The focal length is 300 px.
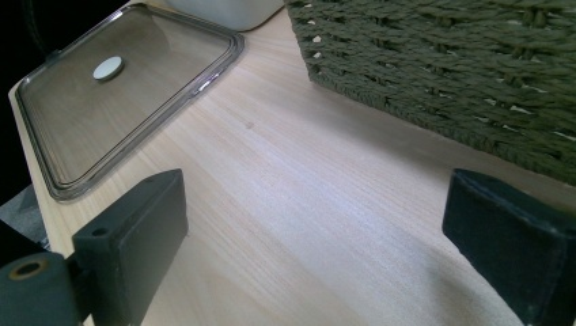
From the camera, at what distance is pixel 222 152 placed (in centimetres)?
19.5

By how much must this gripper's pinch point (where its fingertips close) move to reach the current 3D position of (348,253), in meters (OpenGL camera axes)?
(0.018, -0.034, -0.019)

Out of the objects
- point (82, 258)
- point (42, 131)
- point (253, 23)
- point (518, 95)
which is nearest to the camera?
point (82, 258)

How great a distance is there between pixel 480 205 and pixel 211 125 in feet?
0.585

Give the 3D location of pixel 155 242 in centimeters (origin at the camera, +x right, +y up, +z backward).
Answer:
(-3.3, -2.0, -7.4)

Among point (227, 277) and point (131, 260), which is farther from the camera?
point (227, 277)

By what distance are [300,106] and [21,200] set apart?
171.6 cm

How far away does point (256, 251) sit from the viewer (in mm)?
147

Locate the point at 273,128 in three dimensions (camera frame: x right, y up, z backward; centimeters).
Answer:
(-0.9, 2.2, -19.2)

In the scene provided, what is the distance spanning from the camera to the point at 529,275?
6.6cm

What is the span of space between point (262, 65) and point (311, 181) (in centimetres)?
12.1

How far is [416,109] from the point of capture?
14.8 centimetres

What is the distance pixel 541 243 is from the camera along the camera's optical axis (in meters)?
0.062

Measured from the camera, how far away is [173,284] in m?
0.153

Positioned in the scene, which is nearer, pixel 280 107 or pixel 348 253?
pixel 348 253

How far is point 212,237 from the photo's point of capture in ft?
0.528

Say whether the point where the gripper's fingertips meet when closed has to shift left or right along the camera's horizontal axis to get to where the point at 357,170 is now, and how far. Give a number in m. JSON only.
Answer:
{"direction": "right", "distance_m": 0.028}

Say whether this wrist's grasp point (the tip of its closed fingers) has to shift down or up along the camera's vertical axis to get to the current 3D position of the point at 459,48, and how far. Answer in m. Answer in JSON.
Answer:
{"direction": "up", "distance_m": 0.049}

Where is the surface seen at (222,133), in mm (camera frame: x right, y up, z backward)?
(-46, 20, -207)

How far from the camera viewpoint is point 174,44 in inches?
12.21

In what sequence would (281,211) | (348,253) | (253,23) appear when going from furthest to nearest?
(253,23)
(281,211)
(348,253)

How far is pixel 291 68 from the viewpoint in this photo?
8.74 inches

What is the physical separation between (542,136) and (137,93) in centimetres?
29.6

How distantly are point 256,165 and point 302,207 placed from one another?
0.043 meters

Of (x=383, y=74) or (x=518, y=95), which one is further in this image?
(x=383, y=74)

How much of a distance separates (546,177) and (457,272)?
0.056 meters

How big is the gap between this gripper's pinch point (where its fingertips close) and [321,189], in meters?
0.044
